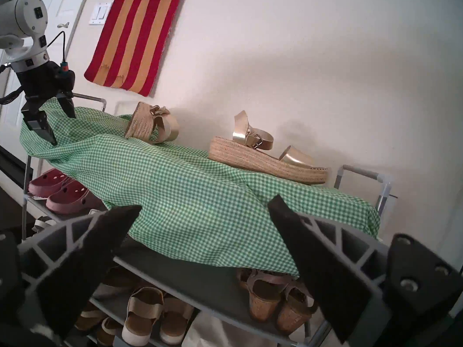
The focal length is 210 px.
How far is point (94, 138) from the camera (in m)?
0.442
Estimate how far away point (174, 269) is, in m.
0.493
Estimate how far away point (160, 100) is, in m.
0.782
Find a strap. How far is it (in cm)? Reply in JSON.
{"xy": [172, 305], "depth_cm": 52.0}
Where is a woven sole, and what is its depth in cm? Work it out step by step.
Position in the image: (224, 151)
Edge pixels: (209, 146), (326, 181)
Size in the image = sqrt((326 - 209)**2 + (181 - 146)**2) = 122 px
True size ~ 24.2 cm
Distance from the camera = focal length * true size / size in the image = 210 * 24.2 / 122 = 41.7 cm
